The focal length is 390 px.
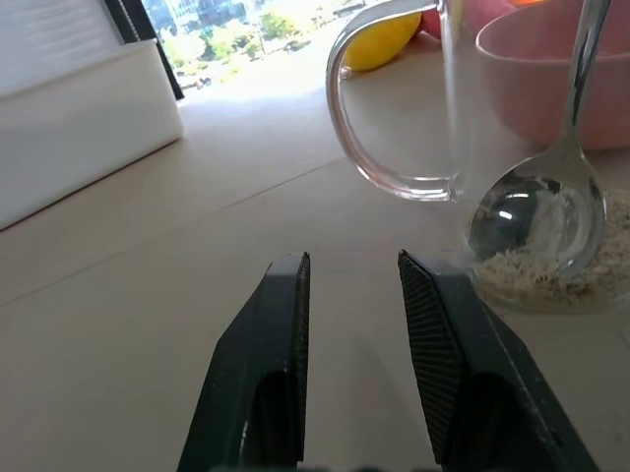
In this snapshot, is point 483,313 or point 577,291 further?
point 577,291

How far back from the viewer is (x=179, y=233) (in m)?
0.254

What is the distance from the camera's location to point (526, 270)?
0.137 m

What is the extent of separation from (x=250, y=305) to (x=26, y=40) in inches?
22.57

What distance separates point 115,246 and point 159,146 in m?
0.171

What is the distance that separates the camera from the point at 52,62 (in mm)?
480

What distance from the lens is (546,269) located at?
0.134 metres

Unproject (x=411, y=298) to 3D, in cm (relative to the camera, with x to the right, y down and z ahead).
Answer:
(2.2, 1.5, 9.0)

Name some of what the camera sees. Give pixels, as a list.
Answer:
- glass mug [463, 108]
- spoon [546, 193]

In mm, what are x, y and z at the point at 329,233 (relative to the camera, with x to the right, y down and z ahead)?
(7, -1, 212)

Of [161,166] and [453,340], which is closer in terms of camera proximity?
[453,340]

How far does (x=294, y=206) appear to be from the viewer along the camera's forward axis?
0.804ft

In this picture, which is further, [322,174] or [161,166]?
[161,166]

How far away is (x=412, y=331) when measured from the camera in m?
0.088

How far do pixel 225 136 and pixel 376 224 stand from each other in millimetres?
246

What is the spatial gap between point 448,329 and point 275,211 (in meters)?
0.188

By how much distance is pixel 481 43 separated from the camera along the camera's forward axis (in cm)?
21.1

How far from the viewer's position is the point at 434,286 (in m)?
0.076
